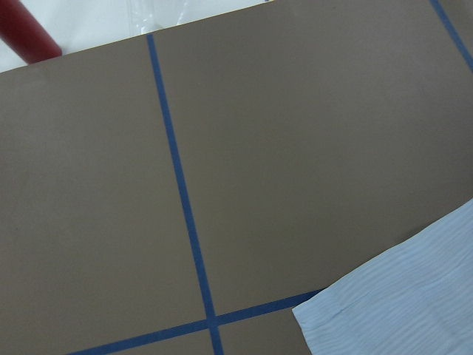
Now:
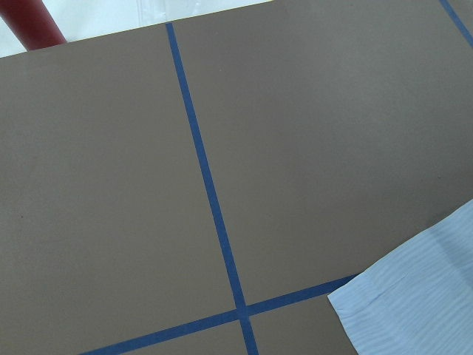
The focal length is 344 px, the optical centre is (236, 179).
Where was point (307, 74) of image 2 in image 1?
[353, 65]
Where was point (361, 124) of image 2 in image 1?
[403, 126]
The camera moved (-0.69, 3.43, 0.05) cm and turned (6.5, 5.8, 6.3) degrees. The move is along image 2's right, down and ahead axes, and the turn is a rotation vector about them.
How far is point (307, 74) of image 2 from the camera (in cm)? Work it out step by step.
In image 1: (353, 65)
Lens distortion: small
With the camera's turn undone = (353, 65) rotated by (-6.5, -5.8, -6.3) degrees = (302, 100)
Shift in y = 100 − 74 = 26 px
Pixels from centre = 100 − 179 = -79 px
Depth = (focal length × move down − pixels from centre × move ahead) ÷ shift = (344 × 3.43 − (-79) × 0.05) ÷ 26 = (1179.92 − (-3.95)) ÷ 26 = 1183.87 ÷ 26 = 45.5 cm
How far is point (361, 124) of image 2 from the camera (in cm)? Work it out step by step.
In image 1: (403, 126)
Lens distortion: small
With the camera's turn undone = (403, 126) rotated by (-6.5, -5.8, -6.3) degrees = (356, 152)
Shift in y = 152 − 124 = 28 px
Pixels from centre = 152 − 179 = -27 px
Depth = (focal length × move down − pixels from centre × move ahead) ÷ shift = (344 × 3.43 − (-27) × 0.05) ÷ 28 = (1179.92 − (-1.35)) ÷ 28 = 1181.27 ÷ 28 = 42.2 cm
